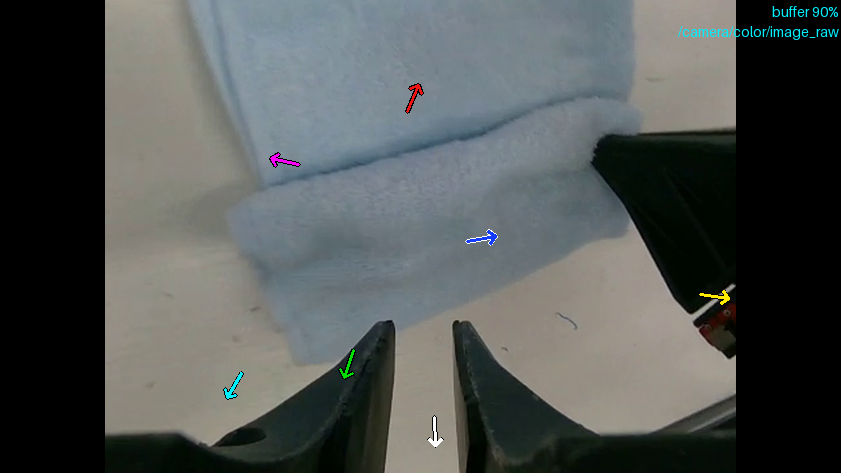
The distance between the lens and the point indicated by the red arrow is nineteen centimetres.
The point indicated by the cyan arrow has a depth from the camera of twenty-two centimetres.
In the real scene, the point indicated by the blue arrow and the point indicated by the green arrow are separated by twelve centimetres, point to point.
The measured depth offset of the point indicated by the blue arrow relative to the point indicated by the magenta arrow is three centimetres.
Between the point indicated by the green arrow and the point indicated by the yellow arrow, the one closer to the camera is the point indicated by the green arrow.
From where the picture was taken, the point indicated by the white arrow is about twenty-nine centimetres away.
